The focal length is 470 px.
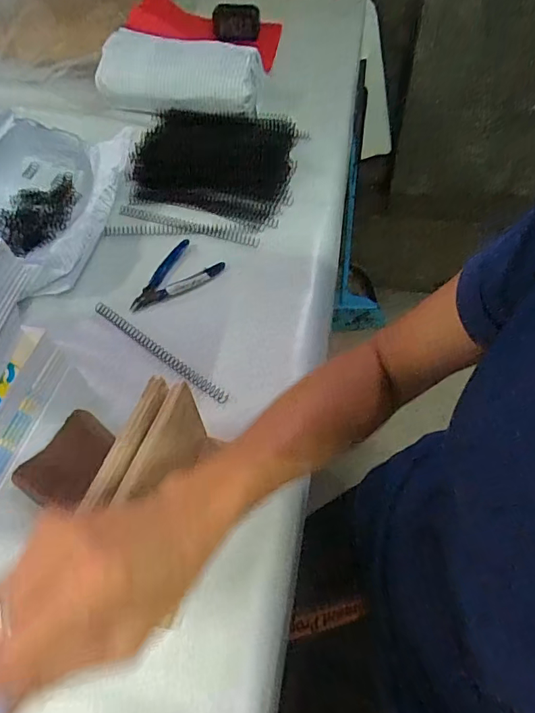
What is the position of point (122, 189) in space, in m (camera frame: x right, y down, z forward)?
(-0.205, -0.237, 0.670)

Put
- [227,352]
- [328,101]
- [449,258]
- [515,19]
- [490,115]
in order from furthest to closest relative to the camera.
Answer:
1. [449,258]
2. [490,115]
3. [515,19]
4. [328,101]
5. [227,352]

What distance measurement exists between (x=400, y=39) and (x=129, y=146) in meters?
0.91

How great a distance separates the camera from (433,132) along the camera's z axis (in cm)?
138.4

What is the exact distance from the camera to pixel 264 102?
75.3 cm

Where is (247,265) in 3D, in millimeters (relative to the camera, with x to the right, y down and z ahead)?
(-26, -116, 600)

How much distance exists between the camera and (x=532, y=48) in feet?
3.84

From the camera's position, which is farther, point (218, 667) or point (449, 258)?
point (449, 258)

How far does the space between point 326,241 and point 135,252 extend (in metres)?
0.26

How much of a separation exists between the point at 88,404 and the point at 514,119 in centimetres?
137.7

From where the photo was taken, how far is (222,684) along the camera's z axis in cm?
35.5

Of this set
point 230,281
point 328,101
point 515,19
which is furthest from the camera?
point 515,19

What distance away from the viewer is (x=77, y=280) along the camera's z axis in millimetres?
581

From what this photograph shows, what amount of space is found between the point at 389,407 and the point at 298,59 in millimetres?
834

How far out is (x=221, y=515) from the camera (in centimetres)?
26.4

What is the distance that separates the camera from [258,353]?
52.8 cm

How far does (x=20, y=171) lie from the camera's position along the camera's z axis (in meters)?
0.70

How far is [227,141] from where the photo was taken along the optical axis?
707 millimetres

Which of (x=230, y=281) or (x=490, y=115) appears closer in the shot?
(x=230, y=281)

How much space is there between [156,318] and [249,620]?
32.8 centimetres

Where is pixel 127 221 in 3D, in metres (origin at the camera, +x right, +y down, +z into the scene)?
(-0.192, -0.185, 0.649)

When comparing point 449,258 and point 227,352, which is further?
point 449,258

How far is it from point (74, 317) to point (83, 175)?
0.27 m
